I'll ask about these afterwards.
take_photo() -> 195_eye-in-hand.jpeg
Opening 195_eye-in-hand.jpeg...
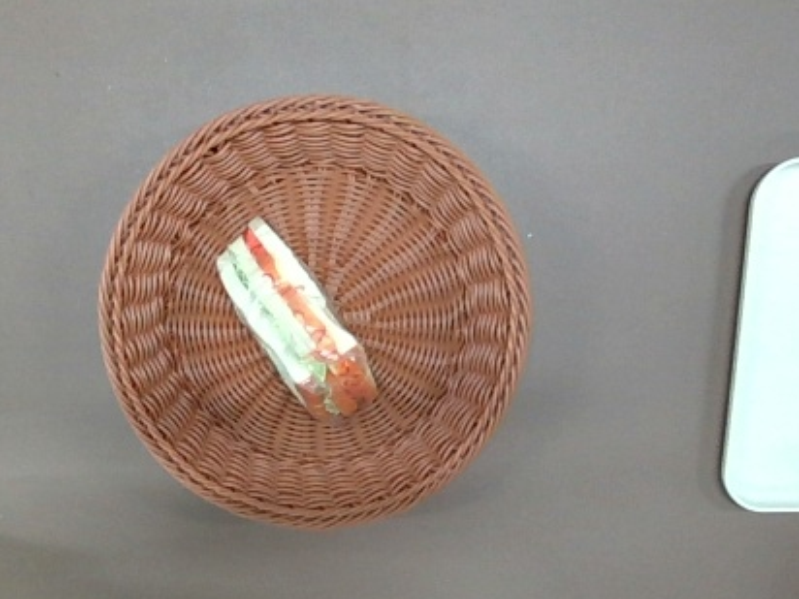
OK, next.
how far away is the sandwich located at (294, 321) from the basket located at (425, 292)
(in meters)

They're about 0.134 m apart.

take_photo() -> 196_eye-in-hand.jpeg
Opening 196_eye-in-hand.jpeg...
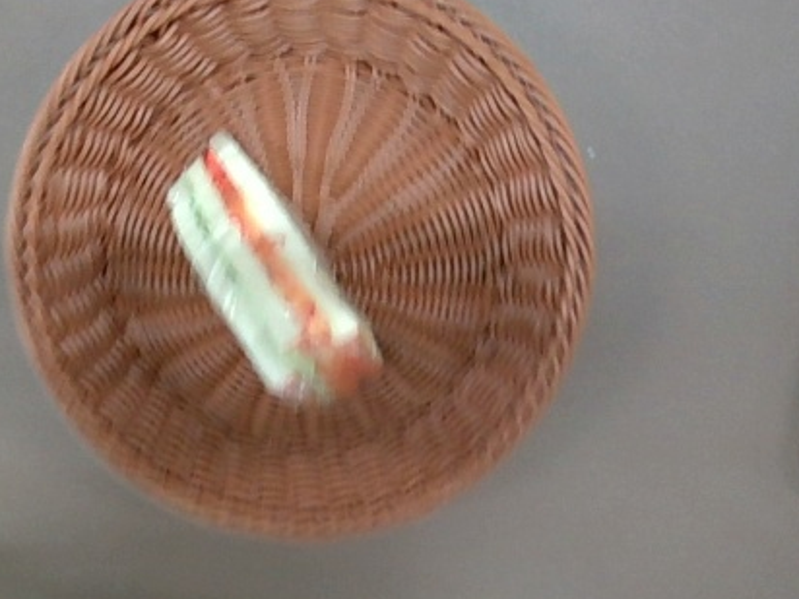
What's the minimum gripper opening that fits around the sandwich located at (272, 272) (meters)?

It measures about 0.052 m.

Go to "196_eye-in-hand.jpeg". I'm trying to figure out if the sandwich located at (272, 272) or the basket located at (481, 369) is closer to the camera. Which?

The sandwich is nearer the lens.

